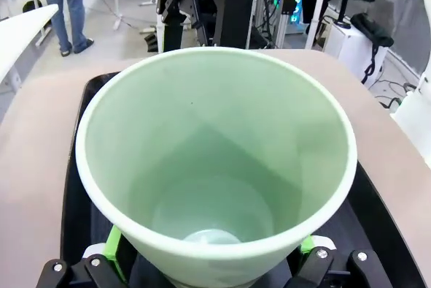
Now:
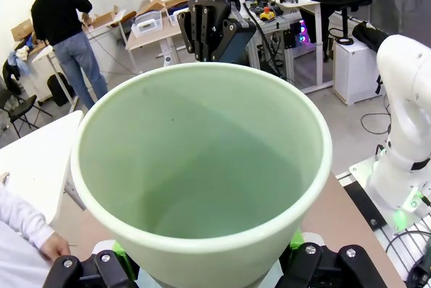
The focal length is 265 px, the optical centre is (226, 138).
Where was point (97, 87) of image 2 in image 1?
[75, 17]
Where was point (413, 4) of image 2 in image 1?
[411, 16]
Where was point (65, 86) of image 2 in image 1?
hidden
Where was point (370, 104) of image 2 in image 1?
hidden
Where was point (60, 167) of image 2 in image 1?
[14, 47]
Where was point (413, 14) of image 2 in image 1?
[409, 26]
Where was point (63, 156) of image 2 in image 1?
[21, 38]
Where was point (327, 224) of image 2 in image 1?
[374, 139]
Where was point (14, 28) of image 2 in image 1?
out of view
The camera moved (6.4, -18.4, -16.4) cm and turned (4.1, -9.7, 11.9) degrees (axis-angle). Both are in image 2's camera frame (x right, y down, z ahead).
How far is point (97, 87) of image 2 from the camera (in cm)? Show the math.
Same point in image 1: (75, 17)
Lens distortion: too large to triangulate
Depth: about 231.9 cm
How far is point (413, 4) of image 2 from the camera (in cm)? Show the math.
Same point in image 1: (411, 16)
Lens distortion: too large to triangulate
Depth: about 231.0 cm
